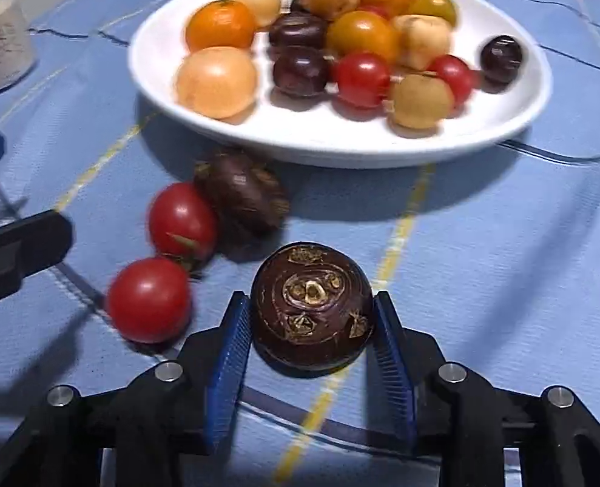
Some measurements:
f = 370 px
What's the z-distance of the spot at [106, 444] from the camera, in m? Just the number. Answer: 0.067
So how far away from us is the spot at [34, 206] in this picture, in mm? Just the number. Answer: 167
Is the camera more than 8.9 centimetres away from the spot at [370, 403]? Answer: Yes
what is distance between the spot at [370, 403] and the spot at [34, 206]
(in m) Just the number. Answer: 0.189
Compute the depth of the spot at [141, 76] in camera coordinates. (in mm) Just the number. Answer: 156
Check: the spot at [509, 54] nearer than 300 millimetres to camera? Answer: Yes
